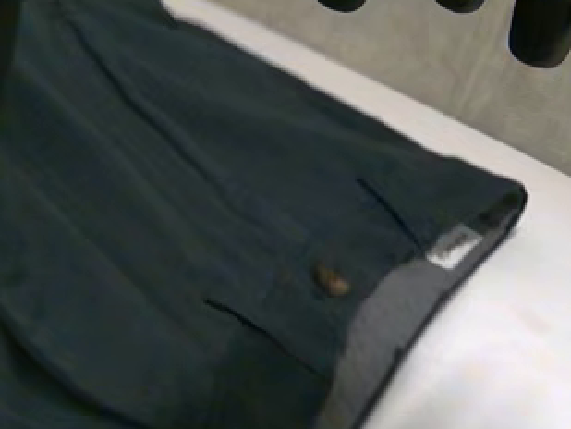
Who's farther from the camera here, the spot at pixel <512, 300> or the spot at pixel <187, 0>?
spot at pixel <187, 0>
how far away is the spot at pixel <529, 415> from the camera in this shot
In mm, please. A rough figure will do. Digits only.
297
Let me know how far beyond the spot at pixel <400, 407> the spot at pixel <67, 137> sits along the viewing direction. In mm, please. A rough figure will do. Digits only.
63
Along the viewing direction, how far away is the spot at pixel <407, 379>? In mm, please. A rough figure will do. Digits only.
296
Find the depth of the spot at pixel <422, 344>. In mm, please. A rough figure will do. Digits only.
323
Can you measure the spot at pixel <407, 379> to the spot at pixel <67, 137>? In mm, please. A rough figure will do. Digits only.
188
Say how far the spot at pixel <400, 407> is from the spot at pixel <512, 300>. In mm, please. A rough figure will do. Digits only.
146
